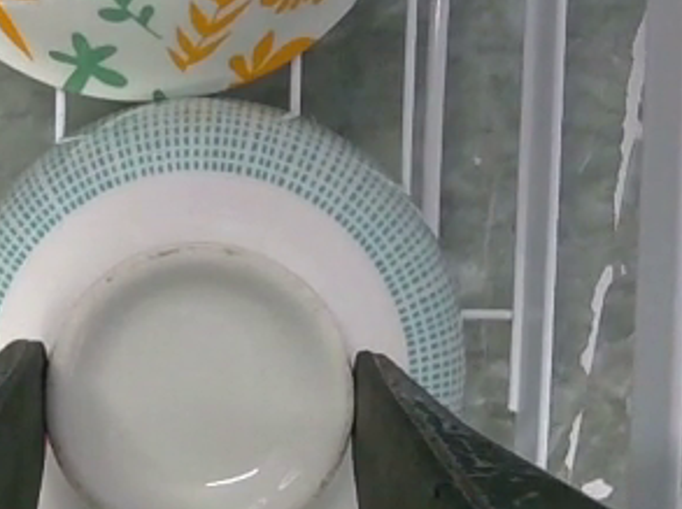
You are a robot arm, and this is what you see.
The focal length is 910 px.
Out of the point at (52, 291) and the point at (427, 108), which is closer in?
Answer:
point at (52, 291)
From the camera, how far is the point at (347, 268) in cm? Digits only.
Answer:
15.1
is the camera less than 28 cm away from the point at (3, 289)
Answer:
Yes
